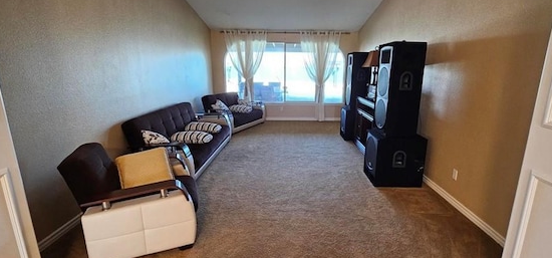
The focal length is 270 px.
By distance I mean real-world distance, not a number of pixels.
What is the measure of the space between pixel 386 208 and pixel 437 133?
1.07m

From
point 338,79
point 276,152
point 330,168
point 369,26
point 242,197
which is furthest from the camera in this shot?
point 338,79

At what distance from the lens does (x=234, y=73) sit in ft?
23.5

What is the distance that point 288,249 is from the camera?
6.56ft

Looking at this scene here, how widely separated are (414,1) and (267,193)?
3090mm

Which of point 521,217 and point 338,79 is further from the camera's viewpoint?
point 338,79

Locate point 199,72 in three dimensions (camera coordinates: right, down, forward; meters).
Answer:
(-1.65, -1.22, 5.95)

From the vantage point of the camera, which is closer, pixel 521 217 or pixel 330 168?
pixel 521 217

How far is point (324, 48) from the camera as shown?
21.9 feet

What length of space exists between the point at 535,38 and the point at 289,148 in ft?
10.9

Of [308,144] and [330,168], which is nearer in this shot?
[330,168]

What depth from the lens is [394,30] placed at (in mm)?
4200

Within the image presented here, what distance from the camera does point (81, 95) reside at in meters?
2.45

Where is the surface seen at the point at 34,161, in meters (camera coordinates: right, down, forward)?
(-1.75, 0.23, 2.03)

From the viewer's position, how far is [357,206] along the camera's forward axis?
2.60 m

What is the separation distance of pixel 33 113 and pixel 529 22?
3542 millimetres

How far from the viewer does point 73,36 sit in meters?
2.35

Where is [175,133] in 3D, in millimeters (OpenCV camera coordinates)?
(-1410, 58, 3868)

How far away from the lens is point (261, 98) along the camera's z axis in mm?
7312

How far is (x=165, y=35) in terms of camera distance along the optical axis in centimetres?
421

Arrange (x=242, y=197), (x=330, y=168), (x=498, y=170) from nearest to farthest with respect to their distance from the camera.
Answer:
(x=498, y=170) < (x=242, y=197) < (x=330, y=168)

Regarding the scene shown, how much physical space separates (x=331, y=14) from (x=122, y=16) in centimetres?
392

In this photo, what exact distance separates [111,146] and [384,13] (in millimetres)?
4575
